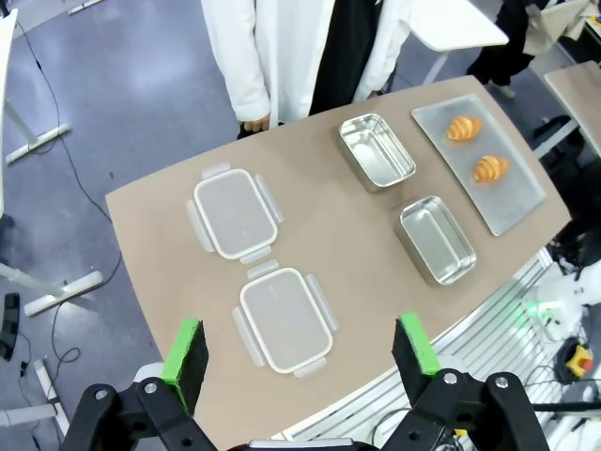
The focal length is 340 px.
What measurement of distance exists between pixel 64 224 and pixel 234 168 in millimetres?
1301

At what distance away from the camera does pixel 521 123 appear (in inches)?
88.67

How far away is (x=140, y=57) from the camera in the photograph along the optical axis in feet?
6.309

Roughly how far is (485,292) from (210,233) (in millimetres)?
638

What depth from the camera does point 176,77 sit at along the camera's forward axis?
6.216 feet

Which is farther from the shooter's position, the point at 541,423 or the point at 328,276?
the point at 541,423

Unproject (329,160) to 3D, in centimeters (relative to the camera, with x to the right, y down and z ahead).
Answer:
(6.7, -16.4, 77.9)

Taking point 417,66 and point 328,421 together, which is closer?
point 328,421

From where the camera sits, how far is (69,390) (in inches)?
47.01

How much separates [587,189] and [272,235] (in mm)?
2347

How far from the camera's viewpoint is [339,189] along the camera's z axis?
0.755 meters

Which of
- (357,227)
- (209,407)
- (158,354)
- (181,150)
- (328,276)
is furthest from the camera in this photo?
(181,150)

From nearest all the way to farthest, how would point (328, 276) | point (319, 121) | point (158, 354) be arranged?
point (328, 276)
point (319, 121)
point (158, 354)

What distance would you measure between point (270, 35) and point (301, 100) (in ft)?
0.650

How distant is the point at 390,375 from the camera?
74.3cm

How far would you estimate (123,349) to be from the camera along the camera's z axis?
1.313 m

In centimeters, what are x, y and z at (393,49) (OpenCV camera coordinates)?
(23.2, -44.9, 74.1)

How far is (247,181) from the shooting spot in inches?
28.51

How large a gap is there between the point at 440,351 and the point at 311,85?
2.395 ft

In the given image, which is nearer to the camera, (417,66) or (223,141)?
(223,141)

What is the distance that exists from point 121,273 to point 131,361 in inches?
16.01

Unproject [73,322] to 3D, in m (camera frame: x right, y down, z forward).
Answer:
(-1.063, 0.432, 1.311)

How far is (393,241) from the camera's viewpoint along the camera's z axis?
732mm
